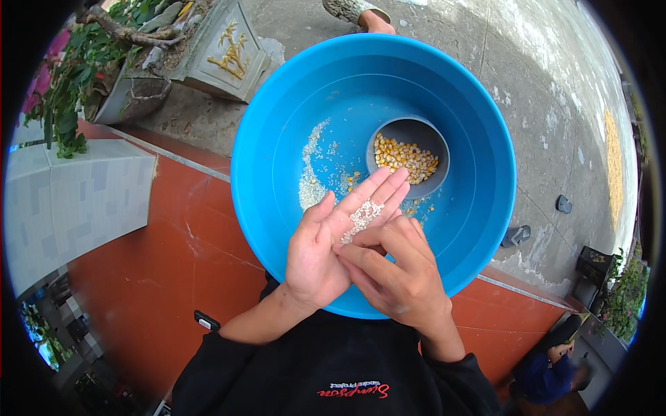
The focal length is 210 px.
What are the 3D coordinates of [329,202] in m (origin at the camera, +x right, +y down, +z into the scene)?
(-0.001, -0.010, 0.209)

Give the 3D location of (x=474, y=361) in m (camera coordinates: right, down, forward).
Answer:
(0.278, 0.288, 0.263)

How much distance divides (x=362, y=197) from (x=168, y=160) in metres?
0.63

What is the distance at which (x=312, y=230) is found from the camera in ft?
0.71

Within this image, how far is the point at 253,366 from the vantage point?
208 millimetres

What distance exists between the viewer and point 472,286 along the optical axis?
0.57 meters

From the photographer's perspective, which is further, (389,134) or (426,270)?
(389,134)

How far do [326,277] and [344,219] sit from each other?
0.07 meters

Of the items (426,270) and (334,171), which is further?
(334,171)

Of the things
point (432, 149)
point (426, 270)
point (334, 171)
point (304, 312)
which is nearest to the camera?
point (426, 270)

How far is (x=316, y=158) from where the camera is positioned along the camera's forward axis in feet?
1.23

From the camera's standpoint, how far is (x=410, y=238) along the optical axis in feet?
0.65

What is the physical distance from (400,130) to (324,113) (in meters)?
0.13

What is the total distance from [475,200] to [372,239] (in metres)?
0.20

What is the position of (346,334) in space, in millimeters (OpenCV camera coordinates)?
(24, 182, 281)

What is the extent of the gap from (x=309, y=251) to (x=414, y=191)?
22.1 centimetres

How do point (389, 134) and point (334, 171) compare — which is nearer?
point (389, 134)

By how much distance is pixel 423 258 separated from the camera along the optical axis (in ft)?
0.59

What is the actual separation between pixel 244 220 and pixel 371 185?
0.18 m

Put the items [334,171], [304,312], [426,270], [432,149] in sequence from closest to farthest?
[426,270] < [304,312] < [432,149] < [334,171]

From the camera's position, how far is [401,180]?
0.24 metres

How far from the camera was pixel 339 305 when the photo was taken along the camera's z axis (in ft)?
0.96

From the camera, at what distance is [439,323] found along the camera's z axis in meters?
0.21
